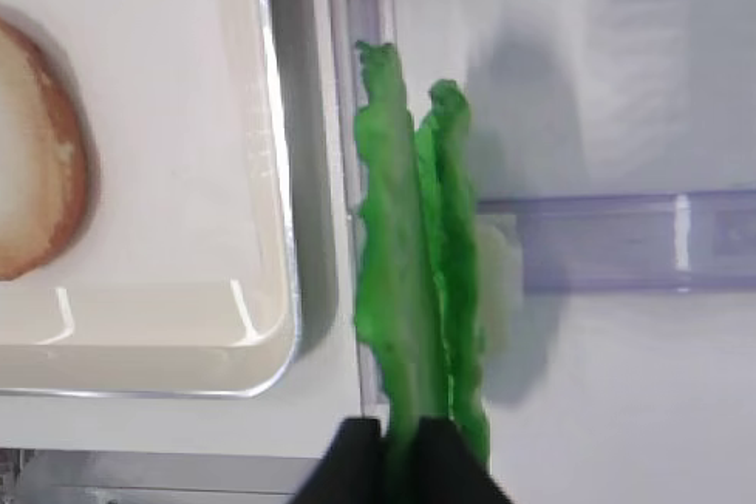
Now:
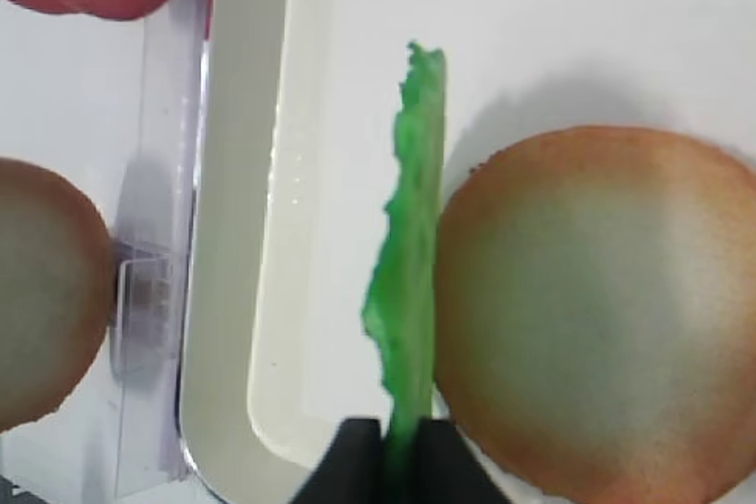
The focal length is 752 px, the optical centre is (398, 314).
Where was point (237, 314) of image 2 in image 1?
out of view
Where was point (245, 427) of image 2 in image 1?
out of view
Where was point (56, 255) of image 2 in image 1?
out of view
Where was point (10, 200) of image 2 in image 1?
out of view
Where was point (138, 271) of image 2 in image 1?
out of view
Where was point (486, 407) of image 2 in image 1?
out of view
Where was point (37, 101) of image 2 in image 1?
out of view
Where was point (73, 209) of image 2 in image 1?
out of view
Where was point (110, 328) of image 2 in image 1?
out of view
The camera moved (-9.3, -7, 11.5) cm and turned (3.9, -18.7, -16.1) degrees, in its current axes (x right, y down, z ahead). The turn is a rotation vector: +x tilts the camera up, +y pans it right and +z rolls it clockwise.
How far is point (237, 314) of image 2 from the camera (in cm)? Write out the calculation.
Same point in image 1: out of view, so can't triangulate
Depth ~ 25.6 cm
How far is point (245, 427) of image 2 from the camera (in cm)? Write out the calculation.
Same point in image 1: out of view, so can't triangulate
Depth ~ 26.5 cm
